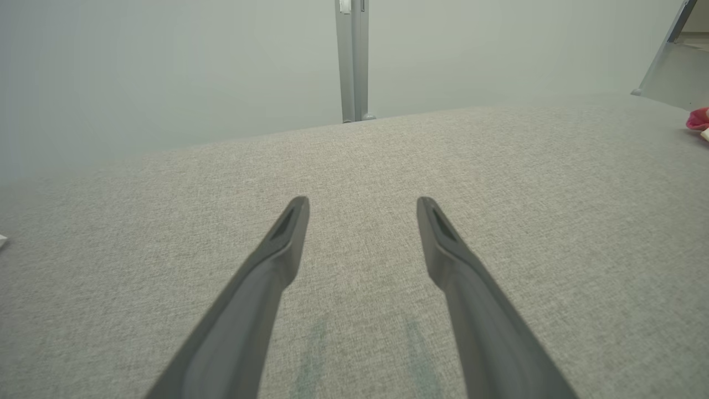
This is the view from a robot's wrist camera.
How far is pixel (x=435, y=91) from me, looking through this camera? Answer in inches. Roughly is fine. 28 inches.
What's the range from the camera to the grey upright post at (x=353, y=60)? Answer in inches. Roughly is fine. 24 inches.
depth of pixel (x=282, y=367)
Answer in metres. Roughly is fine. 0.13 metres.
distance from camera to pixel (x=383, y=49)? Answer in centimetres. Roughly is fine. 61 centimetres.
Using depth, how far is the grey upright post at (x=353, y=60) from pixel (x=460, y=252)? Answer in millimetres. 615 millimetres.
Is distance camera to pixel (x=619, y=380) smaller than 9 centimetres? Nope.
